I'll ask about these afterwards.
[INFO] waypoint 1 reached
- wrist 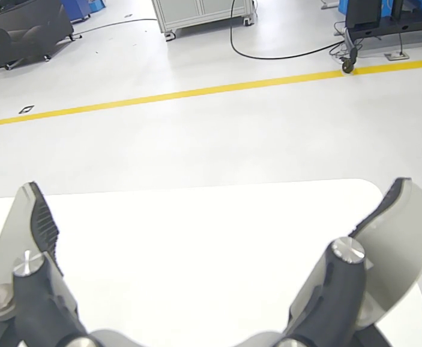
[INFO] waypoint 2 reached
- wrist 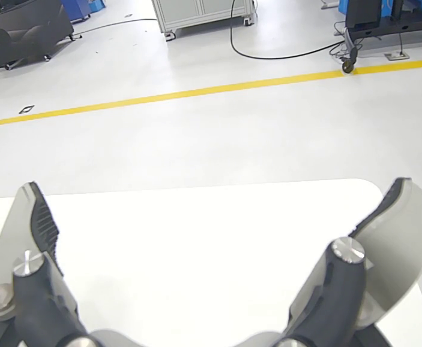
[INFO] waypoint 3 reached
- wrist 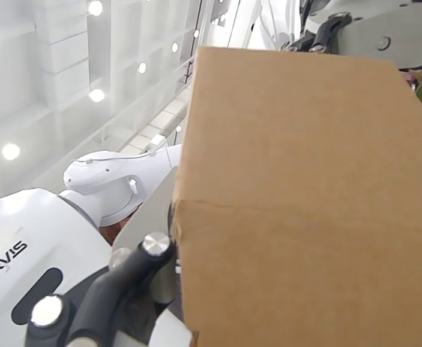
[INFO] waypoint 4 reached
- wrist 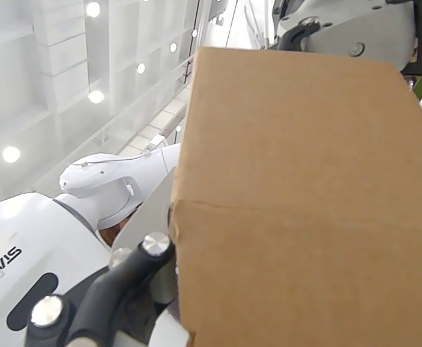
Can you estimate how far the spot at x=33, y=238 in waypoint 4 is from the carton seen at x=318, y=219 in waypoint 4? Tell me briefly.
Best guess: 38.7 cm.
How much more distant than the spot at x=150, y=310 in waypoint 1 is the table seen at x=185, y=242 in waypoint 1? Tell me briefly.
5.7 cm farther.
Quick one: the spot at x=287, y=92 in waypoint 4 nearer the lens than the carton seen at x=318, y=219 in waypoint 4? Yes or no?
no
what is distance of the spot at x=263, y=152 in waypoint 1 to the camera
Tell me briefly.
141.9 cm from the camera.
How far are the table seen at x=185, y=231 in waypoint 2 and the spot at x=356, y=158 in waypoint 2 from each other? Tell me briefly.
My estimate is 109.0 cm.
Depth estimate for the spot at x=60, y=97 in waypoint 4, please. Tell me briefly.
The camera is 429.9 cm from the spot at x=60, y=97 in waypoint 4.
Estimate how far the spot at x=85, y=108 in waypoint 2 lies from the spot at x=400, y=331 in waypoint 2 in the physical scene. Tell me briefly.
It's about 229.7 cm.
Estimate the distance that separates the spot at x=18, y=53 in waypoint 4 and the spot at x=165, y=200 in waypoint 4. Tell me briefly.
It's about 466.9 cm.
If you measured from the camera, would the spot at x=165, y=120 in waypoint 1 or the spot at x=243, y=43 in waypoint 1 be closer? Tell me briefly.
The spot at x=165, y=120 in waypoint 1 sits closer.
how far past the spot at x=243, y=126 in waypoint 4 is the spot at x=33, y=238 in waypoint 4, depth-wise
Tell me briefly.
The spot at x=33, y=238 in waypoint 4 is 26.8 cm farther back.
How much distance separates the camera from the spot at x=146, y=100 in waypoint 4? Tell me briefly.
Close to 608.8 cm.
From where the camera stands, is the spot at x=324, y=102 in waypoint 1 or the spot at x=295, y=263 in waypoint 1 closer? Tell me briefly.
the spot at x=295, y=263 in waypoint 1
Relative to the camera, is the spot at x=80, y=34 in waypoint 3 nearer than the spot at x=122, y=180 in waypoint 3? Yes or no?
no
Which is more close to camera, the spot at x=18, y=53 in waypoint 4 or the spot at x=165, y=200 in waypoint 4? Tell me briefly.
The spot at x=165, y=200 in waypoint 4.
